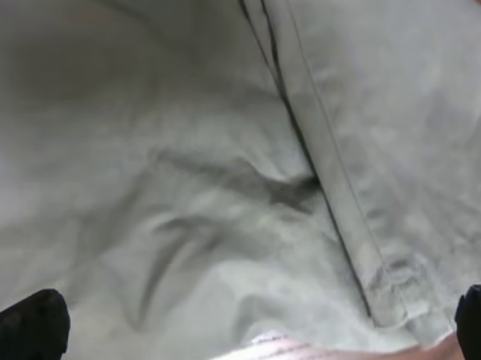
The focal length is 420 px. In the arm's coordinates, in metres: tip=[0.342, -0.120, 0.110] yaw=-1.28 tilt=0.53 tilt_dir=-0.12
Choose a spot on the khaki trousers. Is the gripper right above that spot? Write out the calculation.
Khaki trousers: pixel (171, 124)
Going straight down, the gripper lands at: (215, 248)
Gap right in the picture ≈ -0.018 m
Gap up in the picture ≈ 0.054 m
Picture right, in the arm's axes = (cos(yaw), sin(yaw)) = (cos(-1.28), sin(-1.28)) = (0.287, -0.958)
Picture up, in the arm's axes = (-sin(yaw), cos(yaw)) = (0.958, 0.287)
Move = gap right × picture right + gap up × picture up = -0.018 × (0.287, -0.958) + 0.054 × (0.958, 0.287) = (0.047, 0.033) m
Goal = tip + move = (0.342, -0.120) + (0.047, 0.033) = (0.389, -0.087) m
Length of the move = √(0.047² + 0.033²) = 0.057 m
Lined up (within 0.02 m)? 0.057 ≥ 0.02, so no
